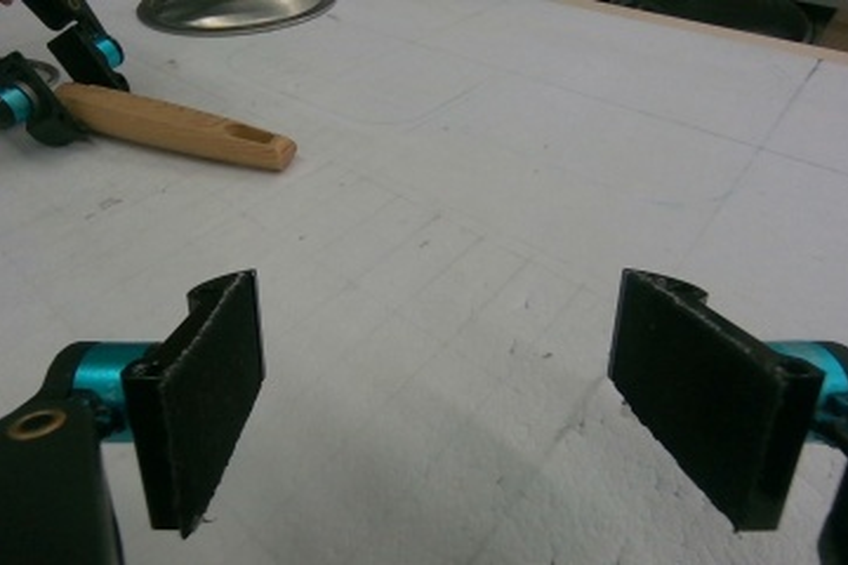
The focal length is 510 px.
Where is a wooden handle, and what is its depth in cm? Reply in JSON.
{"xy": [161, 123], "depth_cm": 21.7}
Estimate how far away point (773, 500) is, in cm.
6.7
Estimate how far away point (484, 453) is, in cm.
12.5
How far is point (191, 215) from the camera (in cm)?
19.8
